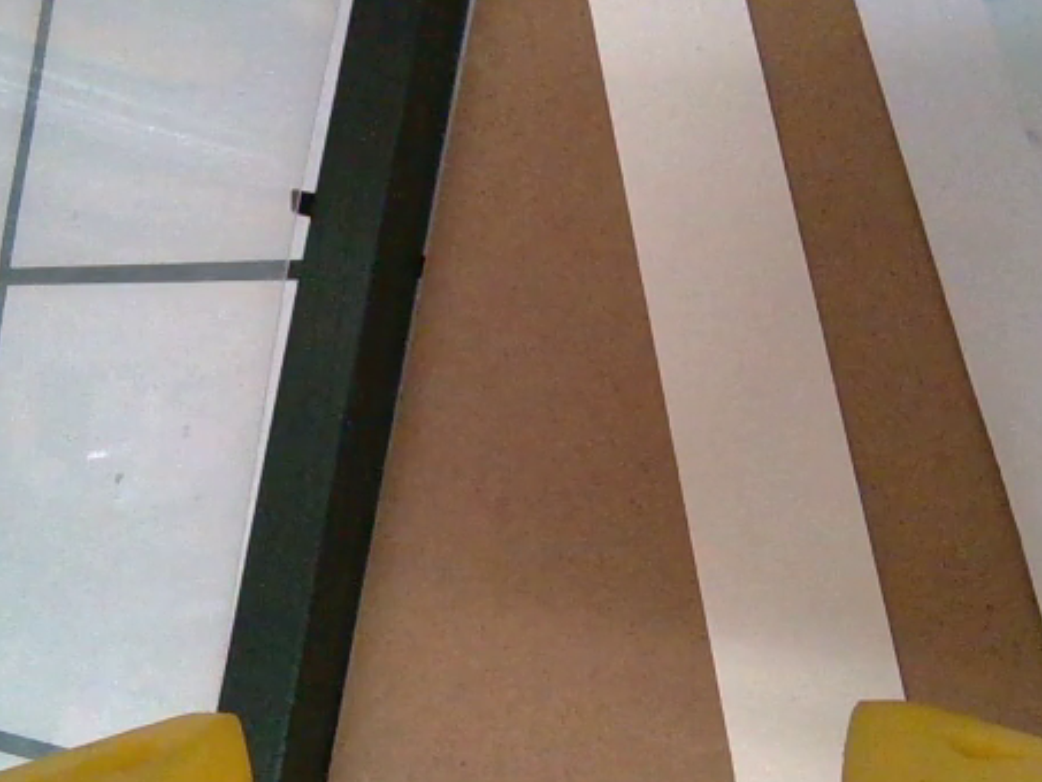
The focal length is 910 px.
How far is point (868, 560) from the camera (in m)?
0.128
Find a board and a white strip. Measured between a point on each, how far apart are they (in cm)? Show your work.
Board: pixel (523, 435), depth ≈ 15.1 cm
White strip: pixel (730, 366), depth ≈ 13.9 cm
Difference in the image plane ≈ 3.3 cm
Depth difference = 15.1 − 13.9 = 1.2 cm
Distance = √(difference in the image plane² + depth difference²) = √(3.3² + 1.2²) = 3.5 cm
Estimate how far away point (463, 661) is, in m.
0.149
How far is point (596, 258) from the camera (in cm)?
15.0
